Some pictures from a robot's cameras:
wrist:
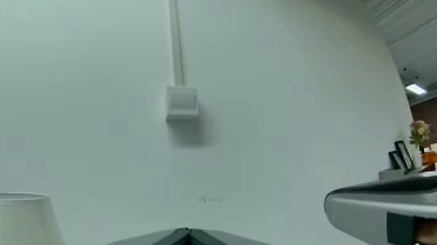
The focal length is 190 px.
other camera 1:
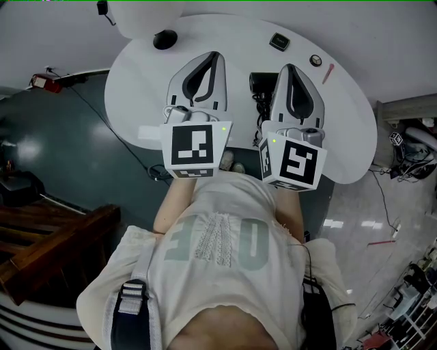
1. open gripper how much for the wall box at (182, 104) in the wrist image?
~81 mm
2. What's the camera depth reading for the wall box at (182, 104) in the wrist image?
~497 mm
